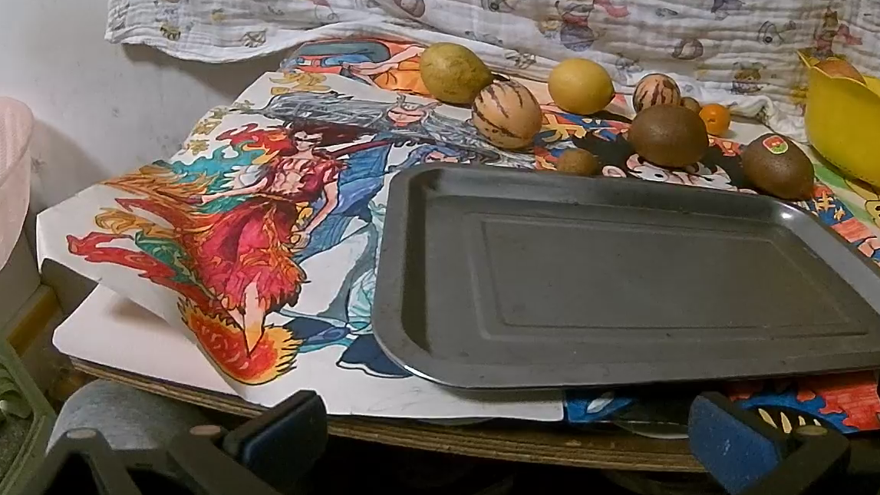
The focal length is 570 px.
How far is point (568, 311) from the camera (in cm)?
26.6
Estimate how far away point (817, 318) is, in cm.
28.7
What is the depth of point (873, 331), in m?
0.279
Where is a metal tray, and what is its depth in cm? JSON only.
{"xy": [512, 278], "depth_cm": 28.1}
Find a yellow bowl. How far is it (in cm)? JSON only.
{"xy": [858, 126], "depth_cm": 46.6}
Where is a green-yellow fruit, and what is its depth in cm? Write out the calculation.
Position in the image: (453, 74)
Edge pixels: (430, 93), (472, 51)
Size in pixels = √((472 - 430)² + (93 - 51)²) = 59 px
Actual size ≈ 5.4 cm
Distance from the camera = focal length × actual size / size in pixels = 570 × 5.4 / 59 = 52.2 cm
